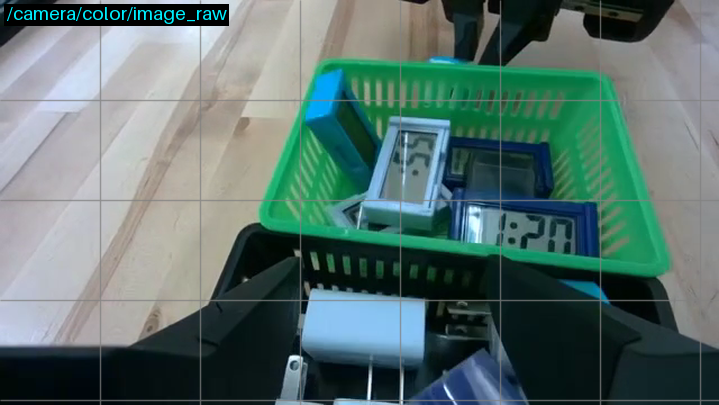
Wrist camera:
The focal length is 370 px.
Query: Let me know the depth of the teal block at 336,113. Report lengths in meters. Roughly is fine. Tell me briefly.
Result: About 0.17m from the camera.
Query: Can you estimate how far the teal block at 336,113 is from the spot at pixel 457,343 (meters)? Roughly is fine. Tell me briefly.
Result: About 0.12m apart.
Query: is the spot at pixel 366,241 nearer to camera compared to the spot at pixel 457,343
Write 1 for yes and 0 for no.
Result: 1
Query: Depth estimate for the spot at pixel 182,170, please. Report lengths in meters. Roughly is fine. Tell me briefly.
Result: Roughly 0.24m from the viewpoint.
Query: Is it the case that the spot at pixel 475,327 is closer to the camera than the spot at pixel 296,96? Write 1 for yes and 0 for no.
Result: 1
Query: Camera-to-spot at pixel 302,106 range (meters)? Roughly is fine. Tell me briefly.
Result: Somewhere near 0.18m.
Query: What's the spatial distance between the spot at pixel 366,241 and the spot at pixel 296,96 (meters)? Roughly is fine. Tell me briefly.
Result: About 0.18m.
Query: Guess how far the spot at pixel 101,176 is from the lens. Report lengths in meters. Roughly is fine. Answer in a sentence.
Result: Its depth is about 0.24m.
